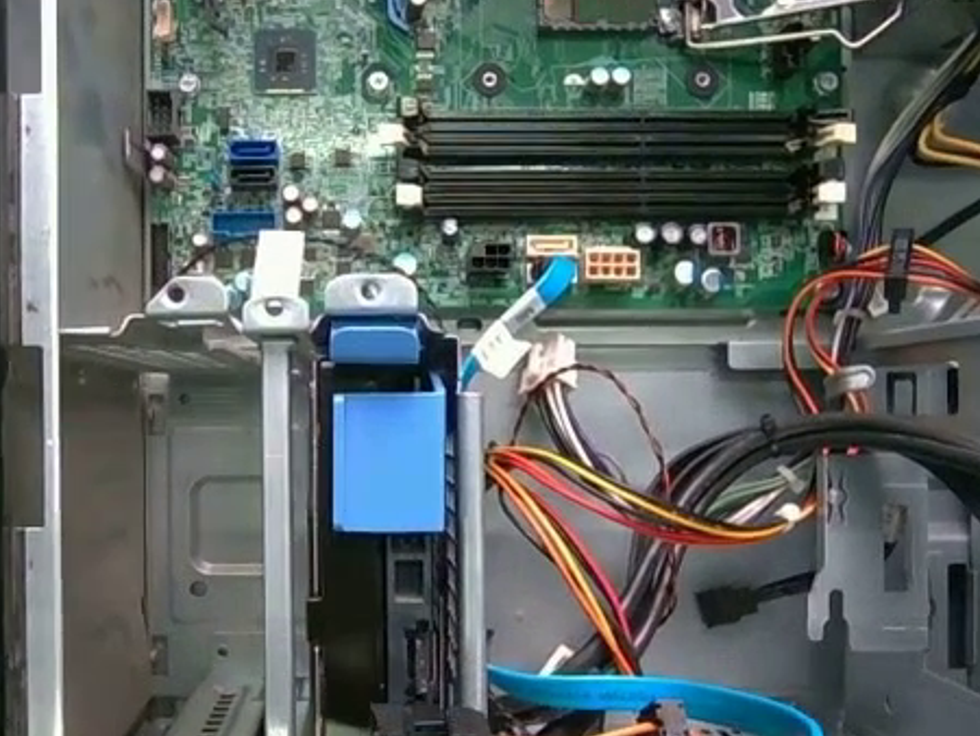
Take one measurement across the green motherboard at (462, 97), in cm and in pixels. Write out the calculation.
True size: about 24.4 cm
Opposite edges: (149, 97), (841, 97)
Apparent size = 841 - 149 = 692 px
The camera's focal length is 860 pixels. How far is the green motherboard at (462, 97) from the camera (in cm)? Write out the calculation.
Distance from the camera = focal length * true size / apparent size = 860 * 24.4 / 692 = 30.3 cm
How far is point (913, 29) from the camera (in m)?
0.291
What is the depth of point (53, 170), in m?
0.152
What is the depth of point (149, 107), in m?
0.297
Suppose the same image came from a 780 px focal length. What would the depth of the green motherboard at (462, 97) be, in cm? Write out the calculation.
Distance from the camera = focal length * true size / apparent size = 780 * 24.4 / 692 = 27.5 cm
